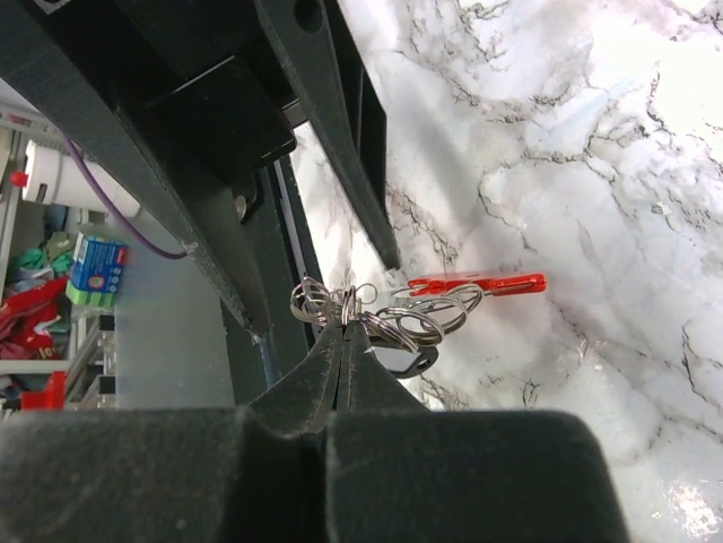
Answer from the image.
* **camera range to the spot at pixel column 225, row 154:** 0.185 metres
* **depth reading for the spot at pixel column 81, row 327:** 1.907 metres
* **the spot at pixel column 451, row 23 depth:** 0.293 metres
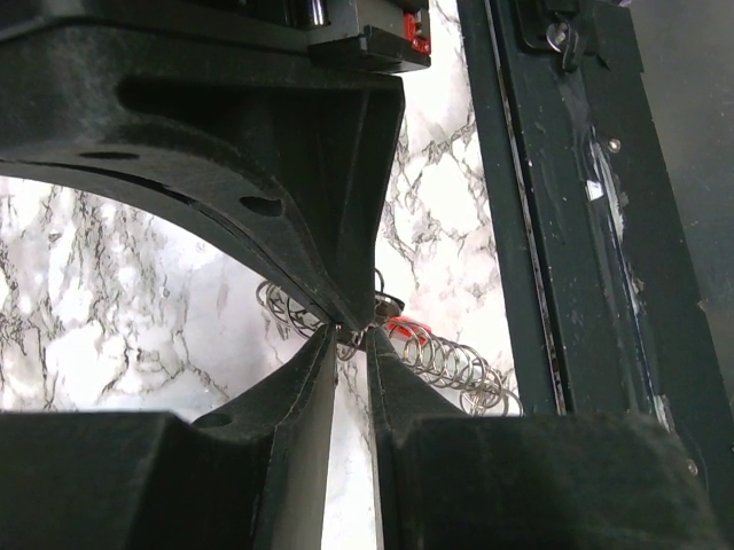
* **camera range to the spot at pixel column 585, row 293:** 0.320 metres
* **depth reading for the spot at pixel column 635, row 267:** 0.331 metres
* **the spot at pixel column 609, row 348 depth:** 0.313 metres
